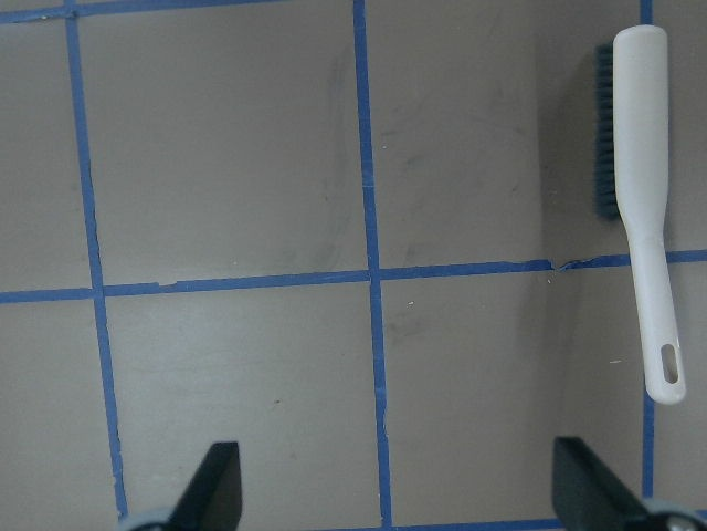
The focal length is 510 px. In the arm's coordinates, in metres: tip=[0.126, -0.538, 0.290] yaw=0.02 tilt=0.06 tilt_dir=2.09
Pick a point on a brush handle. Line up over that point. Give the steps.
Brush handle: pixel (642, 44)
Spot straight below the gripper: (379, 316)
Gap right in the picture ≈ 0.195 m
Gap up in the picture ≈ 0.207 m
Picture right, in the arm's axes = (cos(yaw), sin(yaw)) = (cos(0.02), sin(0.02)) = (1.000, 0.020)
Picture up, in the arm's axes = (-sin(yaw), cos(yaw)) = (-0.020, 1.000)
Move = gap right × picture right + gap up × picture up = 0.195 × (1.000, 0.020) + 0.207 × (-0.020, 1.000) = (0.191, 0.211) m
New position = tip + move = (0.126, -0.538) + (0.191, 0.211) = (0.317, -0.327) m
Distance to move = √(0.191² + 0.211²) = 0.285 m
Lined up already (within 0.02 m)? 0.285 ≥ 0.02, so no
